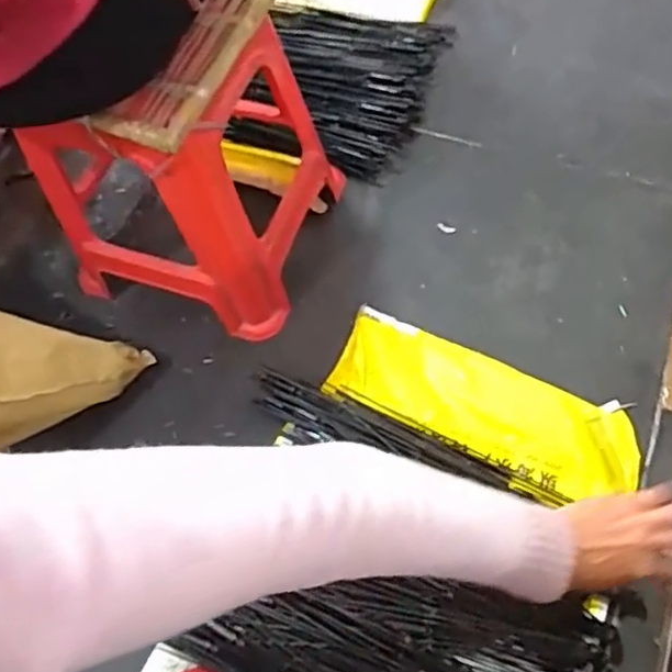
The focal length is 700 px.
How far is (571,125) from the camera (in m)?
1.305

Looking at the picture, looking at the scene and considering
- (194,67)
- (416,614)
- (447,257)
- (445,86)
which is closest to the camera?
(194,67)

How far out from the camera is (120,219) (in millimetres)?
1380

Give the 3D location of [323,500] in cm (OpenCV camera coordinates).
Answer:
(-0.5, 7.8, 33.8)

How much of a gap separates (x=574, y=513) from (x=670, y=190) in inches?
35.45

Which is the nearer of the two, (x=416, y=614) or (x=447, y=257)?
(x=416, y=614)

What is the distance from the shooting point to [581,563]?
538 mm

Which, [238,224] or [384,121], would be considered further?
[384,121]

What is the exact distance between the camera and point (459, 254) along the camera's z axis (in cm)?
123.7

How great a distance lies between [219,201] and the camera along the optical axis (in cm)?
106.9

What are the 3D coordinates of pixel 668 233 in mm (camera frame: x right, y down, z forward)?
(598, -185, 1199)

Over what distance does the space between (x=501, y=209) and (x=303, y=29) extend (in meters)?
0.602

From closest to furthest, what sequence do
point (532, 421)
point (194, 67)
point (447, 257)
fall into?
point (194, 67) < point (532, 421) < point (447, 257)

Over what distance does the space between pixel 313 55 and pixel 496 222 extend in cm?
51.8

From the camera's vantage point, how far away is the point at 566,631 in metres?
0.929

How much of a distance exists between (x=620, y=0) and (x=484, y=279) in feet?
2.706

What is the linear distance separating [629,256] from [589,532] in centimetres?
78.0

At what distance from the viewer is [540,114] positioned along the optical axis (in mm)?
1361

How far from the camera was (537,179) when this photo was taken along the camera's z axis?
1.255 metres

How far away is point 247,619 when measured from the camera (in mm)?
985

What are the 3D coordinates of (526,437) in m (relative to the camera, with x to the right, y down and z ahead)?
(0.297, 0.157, 1.064)

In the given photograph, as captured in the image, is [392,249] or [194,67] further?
[392,249]

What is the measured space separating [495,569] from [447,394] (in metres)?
0.641
